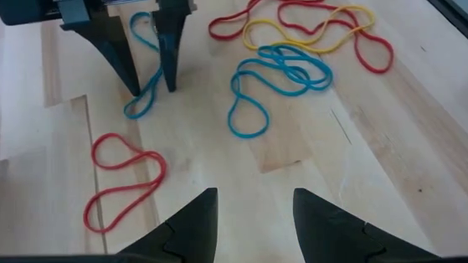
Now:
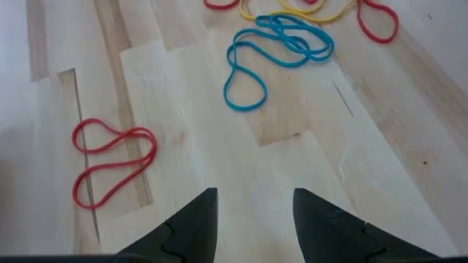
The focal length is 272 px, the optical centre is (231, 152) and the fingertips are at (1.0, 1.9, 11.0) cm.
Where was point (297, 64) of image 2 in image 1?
[298, 94]
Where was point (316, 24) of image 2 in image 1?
[316, 55]
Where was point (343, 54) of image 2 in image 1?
[341, 83]
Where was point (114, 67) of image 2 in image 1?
[123, 94]
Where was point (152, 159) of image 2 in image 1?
[159, 183]
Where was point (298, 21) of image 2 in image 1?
[298, 51]
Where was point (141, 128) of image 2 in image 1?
[150, 152]
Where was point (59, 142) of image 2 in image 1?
[71, 167]
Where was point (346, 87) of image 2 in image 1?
[344, 116]
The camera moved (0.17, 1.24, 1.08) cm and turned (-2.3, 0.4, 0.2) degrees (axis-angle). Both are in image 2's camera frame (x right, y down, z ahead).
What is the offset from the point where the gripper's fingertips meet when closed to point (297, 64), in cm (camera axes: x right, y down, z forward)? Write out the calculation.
Match in image 1: (298, 94)
Lens distortion: small
With the camera's turn undone = (298, 94) rotated by (2.3, -0.4, -0.2) degrees = (296, 82)
Shift in y = 82 − 64 = 18 px
Pixels from centre = 82 − 152 = -70 px
Depth = (focal length × move down − pixels from centre × move ahead) / shift = (272 × 1.24 − (-70) × 1.08) / 18 = (337.28 − (-75.6)) / 18 = 412.88 / 18 = 22.9 cm
Right of the camera = (x − centre x) × depth / focal length = (297 − 231) × 22.9 / 272 = 5.6 cm
Down from the camera = (y − centre y) × depth / focal length = (64 − 152) × 22.9 / 272 = -7.4 cm
Offset = (right, down, depth) − fingertips = (5.6, -7.4, 22.9) − (1.0, 1.9, 11.0) = (4.6, -9.3, 11.9) cm
Between the fingers? no
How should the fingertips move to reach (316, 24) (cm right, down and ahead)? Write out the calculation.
Match in image 1: (316, 55)
Lens distortion: small
With the camera's turn undone = (316, 55) rotated by (2.3, -0.4, -0.2) degrees = (315, 42)
Shift in y = 42 − 24 = 18 px
Pixels from centre = 42 − 152 = -110 px
Depth = (focal length × move down − pixels from centre × move ahead) / shift = (272 × 1.24 − (-110) × 1.08) / 18 = (337.28 − (-118.8)) / 18 = 456.08 / 18 = 25.3 cm
Right of the camera = (x − centre x) × depth / focal length = (316 − 231) × 25.3 / 272 = 7.9 cm
Down from the camera = (y − centre y) × depth / focal length = (24 − 152) × 25.3 / 272 = -11.9 cm
Offset = (right, down, depth) − fingertips = (7.9, -11.9, 25.3) − (1.0, 1.9, 11.0) = (6.9, -13.8, 14.3) cm
Between the fingers? no
